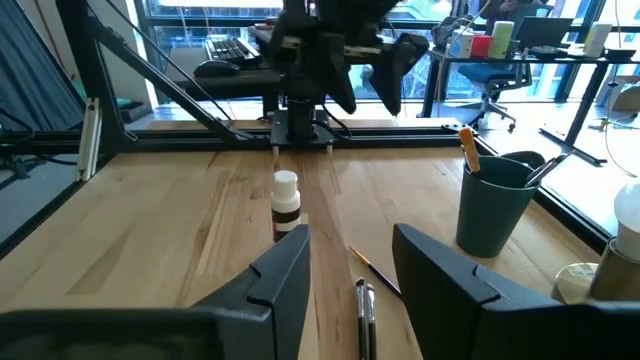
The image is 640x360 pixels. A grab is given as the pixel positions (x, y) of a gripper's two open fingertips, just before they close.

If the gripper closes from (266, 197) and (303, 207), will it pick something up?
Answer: Yes

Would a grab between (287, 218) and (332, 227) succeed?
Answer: No

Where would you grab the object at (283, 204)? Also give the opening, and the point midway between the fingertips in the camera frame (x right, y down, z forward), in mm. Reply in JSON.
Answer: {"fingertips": [[262, 201], [308, 199]], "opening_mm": 53, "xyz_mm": [-47, 24, 373]}

